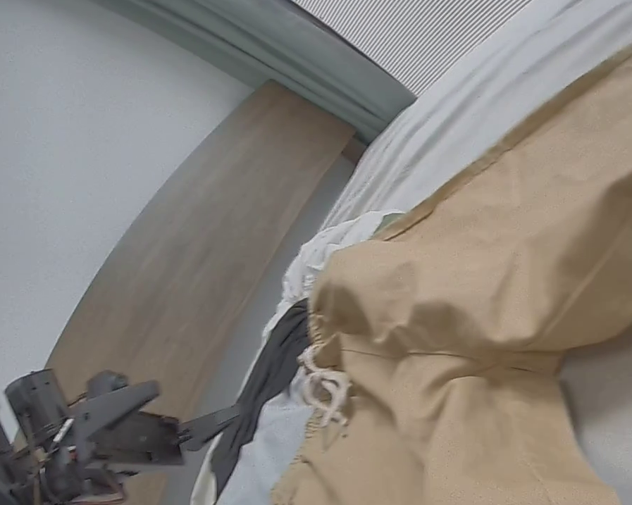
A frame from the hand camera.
**What's the depth of the surface at column 420, row 125 in this frame? In inches, please. Digits only.**
30.7

**distance from the surface at column 480, row 350 to the surface at column 441, row 198? In inches, please. Digits only.**
10.5

**Depth estimate for the surface at column 480, row 350, please. In inches, please. Digits only.**
5.3

**At what distance from the camera does the surface at column 462, row 202 appear? In inches, please. Digits only.**
13.0

**Work out how far the surface at column 424, row 59 is from the camera's viewpoint. In inches, please. Digits only.**
47.3

**Kindly provide the distance between the surface at column 462, row 202 and the surface at column 238, row 458. In inches, please. Digits only.**
16.8

**How far do you reckon the surface at column 237, row 437 is from the surface at column 420, row 125? In inches, please. Digits only.**
27.3

